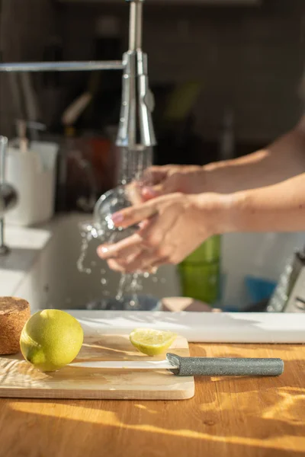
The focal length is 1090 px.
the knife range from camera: 1.16 m.
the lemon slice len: 0.05 m.
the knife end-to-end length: 0.23 m.
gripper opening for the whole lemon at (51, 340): 0.07 m.
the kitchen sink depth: 1.90 m.
